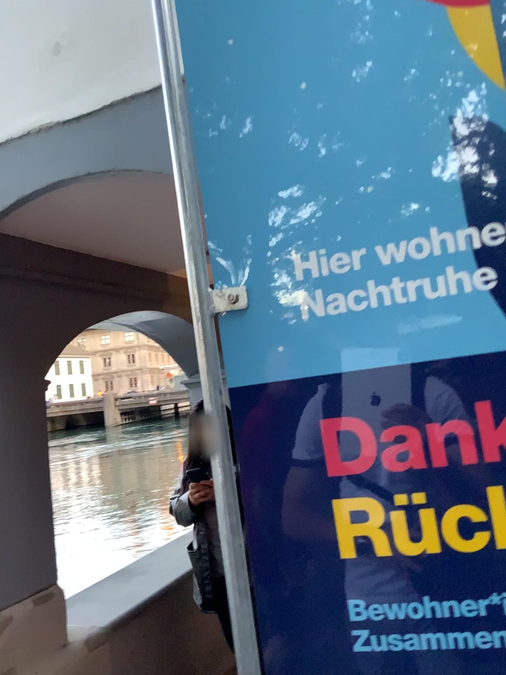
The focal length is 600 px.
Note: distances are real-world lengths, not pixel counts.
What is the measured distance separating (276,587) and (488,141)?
1.96ft

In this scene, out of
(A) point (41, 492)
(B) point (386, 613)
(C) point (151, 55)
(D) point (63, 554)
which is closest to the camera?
(B) point (386, 613)

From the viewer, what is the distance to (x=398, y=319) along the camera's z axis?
729 mm

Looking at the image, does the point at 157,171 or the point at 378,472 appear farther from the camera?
the point at 157,171

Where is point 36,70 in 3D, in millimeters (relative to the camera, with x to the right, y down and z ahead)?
(-645, -795, 1769)

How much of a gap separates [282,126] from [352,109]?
0.09m

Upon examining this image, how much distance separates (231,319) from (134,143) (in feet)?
3.43

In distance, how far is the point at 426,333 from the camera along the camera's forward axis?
2.36ft

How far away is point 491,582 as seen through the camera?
2.28 ft

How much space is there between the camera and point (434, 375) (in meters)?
0.72

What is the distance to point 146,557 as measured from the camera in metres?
3.01

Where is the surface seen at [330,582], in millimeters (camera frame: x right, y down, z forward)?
(93, 296, 739)

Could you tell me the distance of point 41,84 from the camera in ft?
5.79

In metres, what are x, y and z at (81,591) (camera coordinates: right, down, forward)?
(-0.74, 1.10, 2.63)

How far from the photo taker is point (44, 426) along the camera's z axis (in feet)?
7.39

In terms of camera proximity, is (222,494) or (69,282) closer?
(222,494)

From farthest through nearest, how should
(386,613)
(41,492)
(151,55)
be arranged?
(41,492), (151,55), (386,613)

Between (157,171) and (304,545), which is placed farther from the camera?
(157,171)

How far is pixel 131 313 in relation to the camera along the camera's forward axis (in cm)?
280

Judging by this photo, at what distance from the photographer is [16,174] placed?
1.82 metres

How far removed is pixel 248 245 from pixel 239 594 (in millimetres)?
441

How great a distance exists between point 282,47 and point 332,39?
0.07m

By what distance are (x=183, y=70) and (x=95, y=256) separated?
189cm
